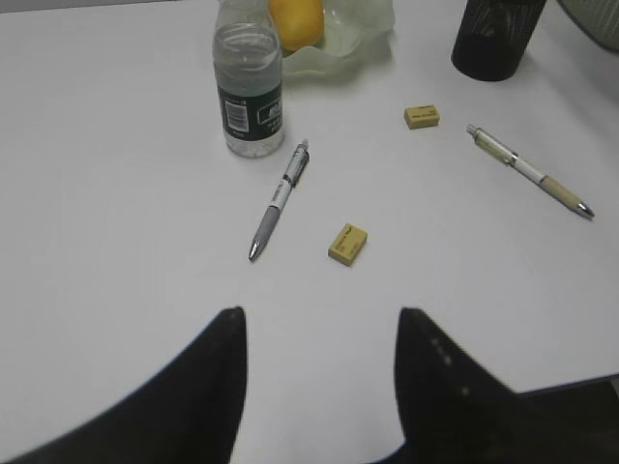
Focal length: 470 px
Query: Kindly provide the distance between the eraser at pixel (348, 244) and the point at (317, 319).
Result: Estimated: 2.8 in.
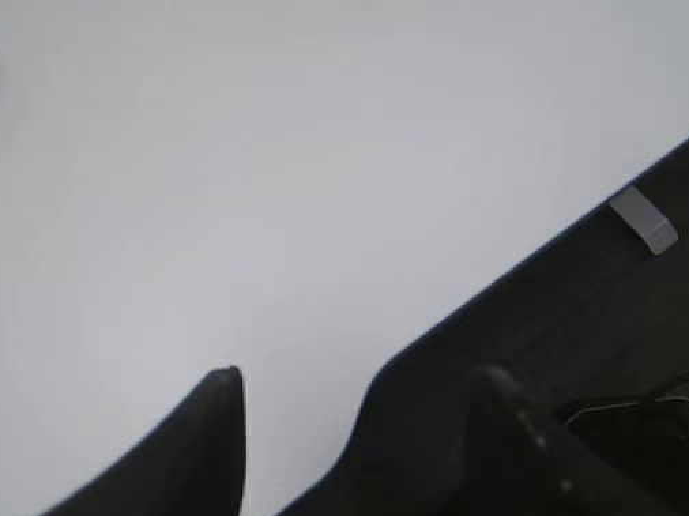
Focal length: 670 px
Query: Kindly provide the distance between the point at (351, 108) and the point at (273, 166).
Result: Estimated: 2.3 in.
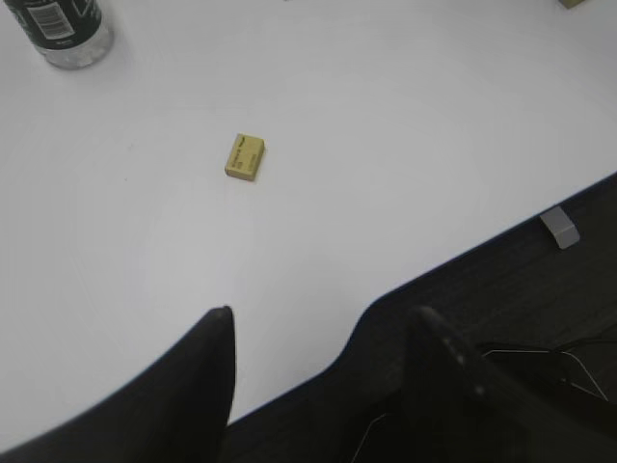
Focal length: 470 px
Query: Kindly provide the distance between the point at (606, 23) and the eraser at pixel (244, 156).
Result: Estimated: 13.7 in.
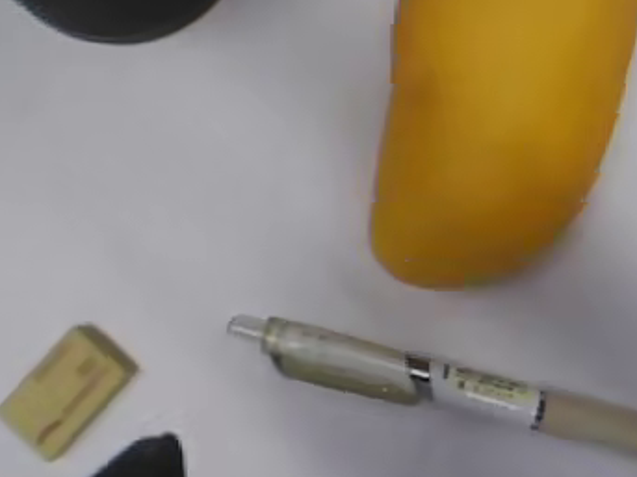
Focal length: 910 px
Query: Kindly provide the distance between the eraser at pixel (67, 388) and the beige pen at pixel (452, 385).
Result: Estimated: 4.2 in.
